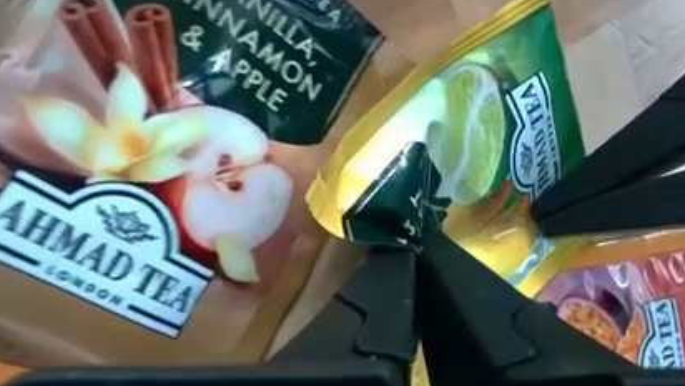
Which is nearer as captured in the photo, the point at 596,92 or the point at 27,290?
the point at 27,290

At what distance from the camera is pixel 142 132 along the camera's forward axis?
0.280 ft

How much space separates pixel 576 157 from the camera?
0.418 ft

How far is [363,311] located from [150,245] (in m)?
0.038

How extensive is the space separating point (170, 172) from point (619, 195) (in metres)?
0.088

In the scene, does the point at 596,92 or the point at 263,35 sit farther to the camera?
the point at 596,92

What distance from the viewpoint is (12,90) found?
79 mm

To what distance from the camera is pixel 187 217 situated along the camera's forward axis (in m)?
0.090

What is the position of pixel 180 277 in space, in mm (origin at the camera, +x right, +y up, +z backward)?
(-26, -14, -91)

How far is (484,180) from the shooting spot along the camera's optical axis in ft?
0.369

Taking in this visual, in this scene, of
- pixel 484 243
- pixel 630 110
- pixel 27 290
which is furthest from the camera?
pixel 630 110

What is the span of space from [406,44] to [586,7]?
0.182ft

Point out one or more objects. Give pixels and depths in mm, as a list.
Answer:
- green-and-yellow tea packet (478, 152): 111 mm

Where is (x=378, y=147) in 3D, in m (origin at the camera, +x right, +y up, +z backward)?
(0.007, 0.009, -0.100)

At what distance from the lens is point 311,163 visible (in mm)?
100

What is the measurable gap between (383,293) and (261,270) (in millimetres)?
29

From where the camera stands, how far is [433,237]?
0.328 feet

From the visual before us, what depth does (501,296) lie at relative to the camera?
7.5 centimetres
